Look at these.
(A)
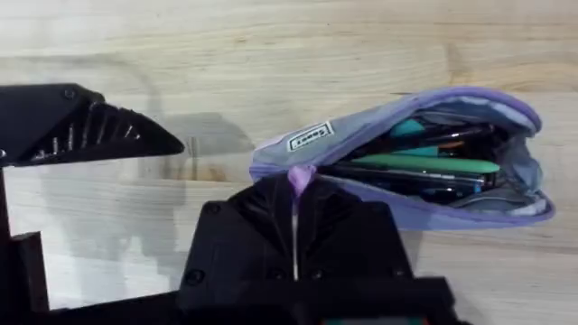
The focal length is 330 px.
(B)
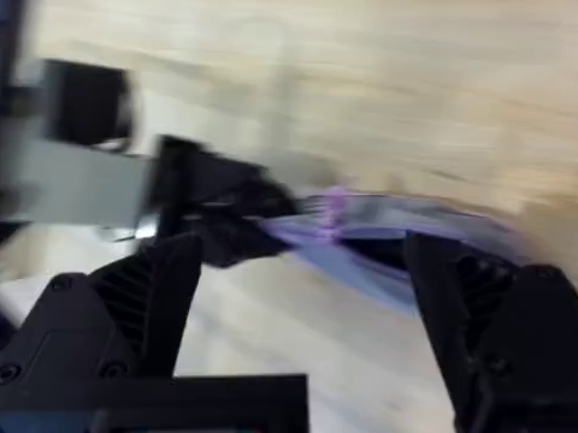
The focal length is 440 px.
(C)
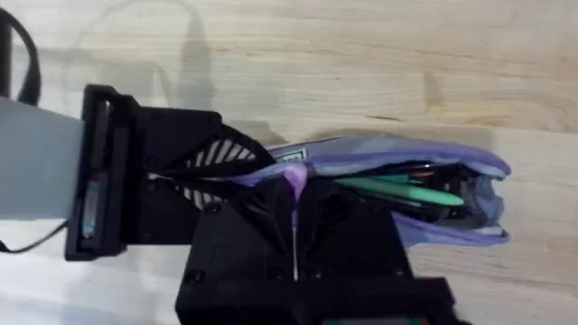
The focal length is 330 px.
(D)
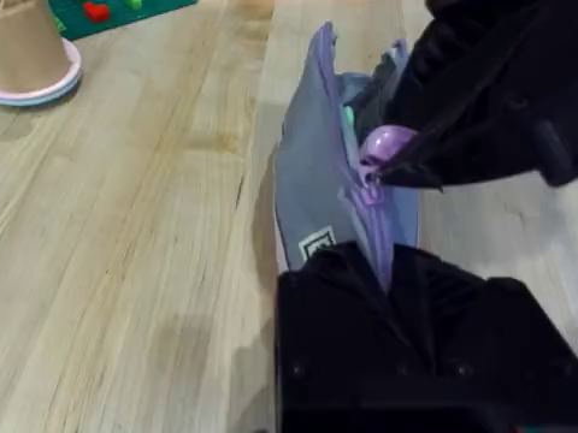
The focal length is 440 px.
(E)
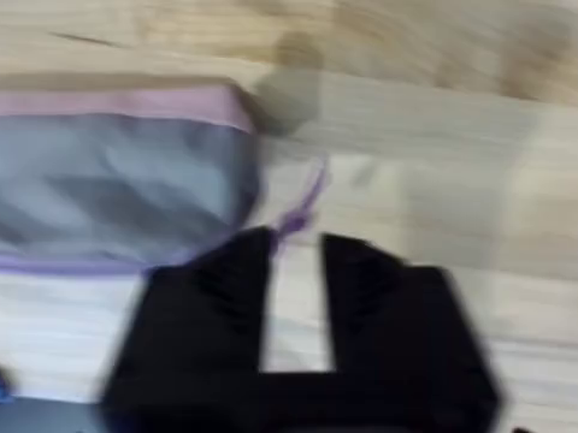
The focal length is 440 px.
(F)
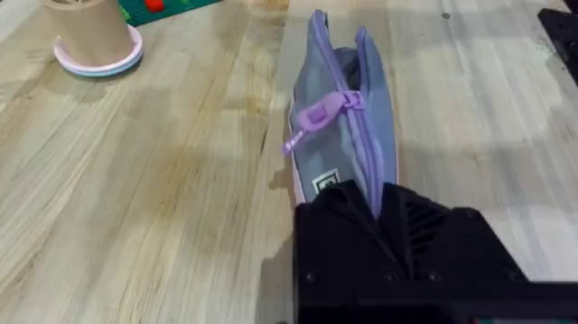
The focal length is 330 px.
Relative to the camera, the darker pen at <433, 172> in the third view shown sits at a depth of 25 cm.
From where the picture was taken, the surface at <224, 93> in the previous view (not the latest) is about 23 cm away.
